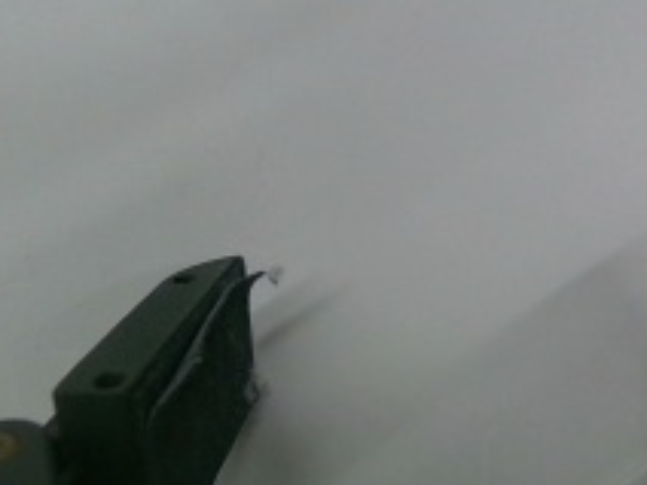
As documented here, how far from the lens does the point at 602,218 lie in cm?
14.2

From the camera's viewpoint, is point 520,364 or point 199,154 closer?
point 520,364

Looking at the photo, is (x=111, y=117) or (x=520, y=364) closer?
(x=520, y=364)

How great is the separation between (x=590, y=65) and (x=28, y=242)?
141mm

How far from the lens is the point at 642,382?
0.117 m

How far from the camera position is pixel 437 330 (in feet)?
0.428

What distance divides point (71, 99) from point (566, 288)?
0.131 m

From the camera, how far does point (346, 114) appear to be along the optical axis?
0.547ft

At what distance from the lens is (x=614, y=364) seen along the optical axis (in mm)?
120

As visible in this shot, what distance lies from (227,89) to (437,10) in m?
0.060

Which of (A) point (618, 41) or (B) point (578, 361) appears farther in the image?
(A) point (618, 41)

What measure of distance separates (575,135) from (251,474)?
0.350 feet

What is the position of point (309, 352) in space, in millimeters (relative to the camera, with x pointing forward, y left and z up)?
(132, 2, -22)

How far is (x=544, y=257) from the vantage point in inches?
5.41

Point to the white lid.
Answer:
(376, 89)

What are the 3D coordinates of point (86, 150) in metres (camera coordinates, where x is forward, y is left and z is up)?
(0.172, 0.057, 0.022)

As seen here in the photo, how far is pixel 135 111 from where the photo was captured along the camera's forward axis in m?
0.175

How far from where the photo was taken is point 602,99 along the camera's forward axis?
0.522 ft
